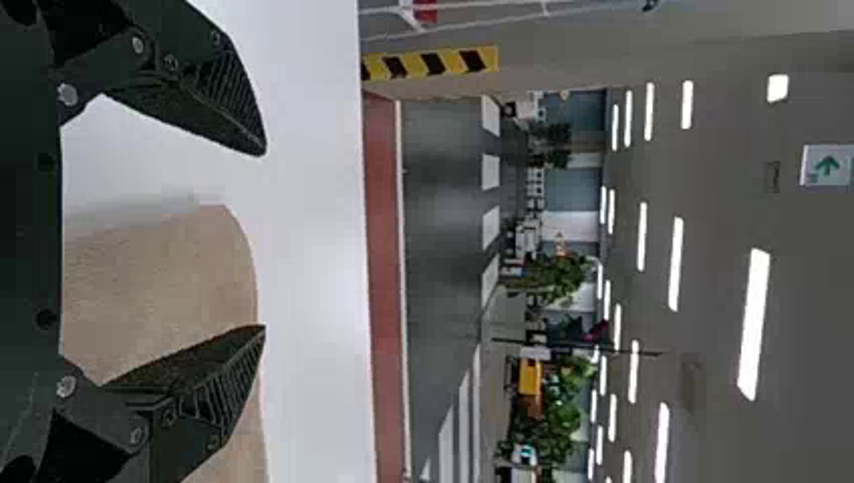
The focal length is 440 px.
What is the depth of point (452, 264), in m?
4.947
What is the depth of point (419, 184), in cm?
375.7
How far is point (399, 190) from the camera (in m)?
3.272
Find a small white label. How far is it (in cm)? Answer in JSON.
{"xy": [826, 166], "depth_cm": 242.6}
